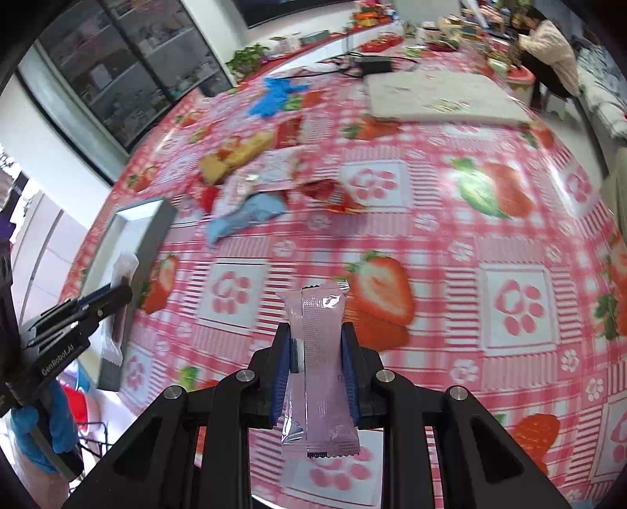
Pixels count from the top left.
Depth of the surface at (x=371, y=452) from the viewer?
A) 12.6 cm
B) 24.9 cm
A
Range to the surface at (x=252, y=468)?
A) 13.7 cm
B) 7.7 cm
A
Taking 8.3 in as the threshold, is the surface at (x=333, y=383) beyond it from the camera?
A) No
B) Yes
A
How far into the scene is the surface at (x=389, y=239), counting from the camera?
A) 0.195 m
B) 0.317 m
A
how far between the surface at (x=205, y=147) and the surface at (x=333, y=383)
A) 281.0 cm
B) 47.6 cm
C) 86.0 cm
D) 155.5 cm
B
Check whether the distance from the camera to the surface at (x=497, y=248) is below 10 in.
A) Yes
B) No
A
